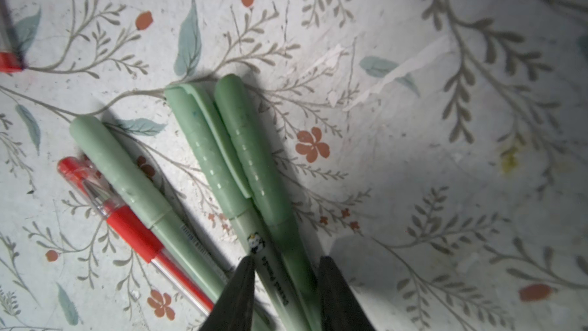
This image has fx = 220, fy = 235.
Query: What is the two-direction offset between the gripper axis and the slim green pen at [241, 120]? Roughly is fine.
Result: 2cm to the left, then 6cm up
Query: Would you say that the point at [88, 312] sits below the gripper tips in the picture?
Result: yes
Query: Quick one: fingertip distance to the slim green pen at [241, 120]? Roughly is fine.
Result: 6cm
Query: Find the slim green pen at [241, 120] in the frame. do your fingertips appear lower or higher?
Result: lower
